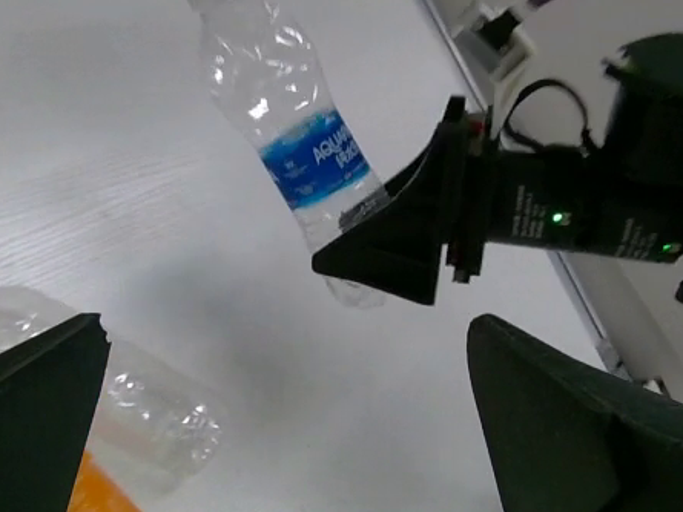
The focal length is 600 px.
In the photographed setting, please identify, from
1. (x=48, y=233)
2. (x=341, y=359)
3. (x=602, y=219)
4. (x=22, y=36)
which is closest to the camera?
(x=602, y=219)

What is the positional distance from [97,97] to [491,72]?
0.320m

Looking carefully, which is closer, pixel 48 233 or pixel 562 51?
pixel 48 233

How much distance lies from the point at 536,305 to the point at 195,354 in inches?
17.73

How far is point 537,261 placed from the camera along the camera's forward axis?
77.4cm

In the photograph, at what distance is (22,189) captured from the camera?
42.3 cm

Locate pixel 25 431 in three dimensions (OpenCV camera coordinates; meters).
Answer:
(-0.057, 0.032, 0.105)

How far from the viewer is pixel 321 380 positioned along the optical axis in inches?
20.93

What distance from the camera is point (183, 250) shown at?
487 millimetres

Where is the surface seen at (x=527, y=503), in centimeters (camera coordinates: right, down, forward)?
(3.4, 4.6, 11.2)

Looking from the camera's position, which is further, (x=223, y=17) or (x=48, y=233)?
(x=48, y=233)

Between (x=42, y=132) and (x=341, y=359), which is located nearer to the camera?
(x=42, y=132)

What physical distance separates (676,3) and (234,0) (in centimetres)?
57.0

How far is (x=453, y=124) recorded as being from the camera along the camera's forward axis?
310 millimetres

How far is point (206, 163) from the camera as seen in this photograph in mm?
523

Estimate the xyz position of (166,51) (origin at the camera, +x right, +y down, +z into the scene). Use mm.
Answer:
(-157, -184, 530)

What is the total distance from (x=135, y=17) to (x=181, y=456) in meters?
0.374

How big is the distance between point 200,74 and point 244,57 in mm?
218

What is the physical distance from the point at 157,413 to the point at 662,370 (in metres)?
0.711

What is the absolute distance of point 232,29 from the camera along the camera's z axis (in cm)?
34.6

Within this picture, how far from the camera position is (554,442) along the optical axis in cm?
9.9

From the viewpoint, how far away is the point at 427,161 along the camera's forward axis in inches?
12.42

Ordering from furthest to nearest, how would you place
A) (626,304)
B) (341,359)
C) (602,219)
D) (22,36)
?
(626,304) → (341,359) → (22,36) → (602,219)
